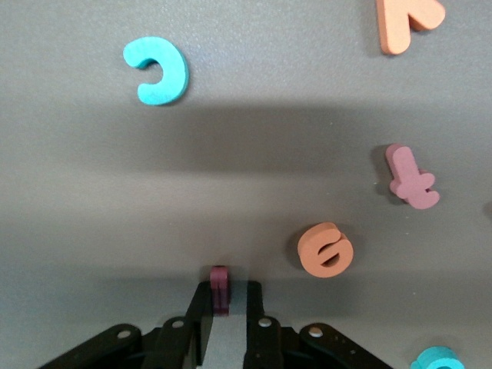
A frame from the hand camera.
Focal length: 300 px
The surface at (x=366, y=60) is 0.0 inches above the work surface.
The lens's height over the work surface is 5.1 inches.
